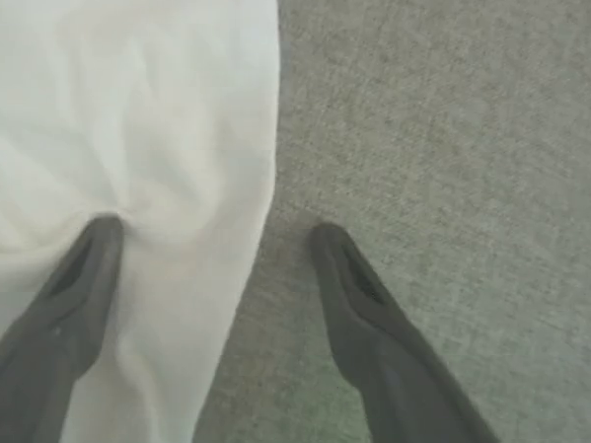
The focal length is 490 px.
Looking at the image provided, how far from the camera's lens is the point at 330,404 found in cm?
10.4

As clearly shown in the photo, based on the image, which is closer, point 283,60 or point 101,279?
point 101,279

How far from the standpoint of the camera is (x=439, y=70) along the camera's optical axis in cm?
11.5

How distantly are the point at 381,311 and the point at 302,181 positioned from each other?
0.103ft

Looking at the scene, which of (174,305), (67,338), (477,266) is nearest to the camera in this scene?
(67,338)

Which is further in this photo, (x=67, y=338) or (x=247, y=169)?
(x=247, y=169)

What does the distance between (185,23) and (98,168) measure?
3.5 cm

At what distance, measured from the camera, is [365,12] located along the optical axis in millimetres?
110

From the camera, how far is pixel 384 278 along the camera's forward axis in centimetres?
10.9

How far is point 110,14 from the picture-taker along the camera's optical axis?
9.1cm

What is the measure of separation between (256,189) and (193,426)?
0.048m

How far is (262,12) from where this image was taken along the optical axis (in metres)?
0.101

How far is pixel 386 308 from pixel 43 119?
0.236ft

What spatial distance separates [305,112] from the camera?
0.104 metres

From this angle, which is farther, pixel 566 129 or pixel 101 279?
pixel 566 129

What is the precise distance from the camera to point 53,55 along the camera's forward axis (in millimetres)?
87

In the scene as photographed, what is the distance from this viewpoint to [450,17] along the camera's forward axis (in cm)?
11.7

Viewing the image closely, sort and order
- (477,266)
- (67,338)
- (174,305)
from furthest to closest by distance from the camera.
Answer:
(477,266), (174,305), (67,338)

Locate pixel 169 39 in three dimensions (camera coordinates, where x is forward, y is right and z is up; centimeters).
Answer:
(9.4, -2.5, 3.7)

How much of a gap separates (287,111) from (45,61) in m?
0.050

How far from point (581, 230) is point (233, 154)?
8.3 cm

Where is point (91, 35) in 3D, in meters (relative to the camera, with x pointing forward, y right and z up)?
(0.089, -0.040, 0.037)

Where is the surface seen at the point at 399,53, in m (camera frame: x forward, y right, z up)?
(0.112, 0.023, 0.037)
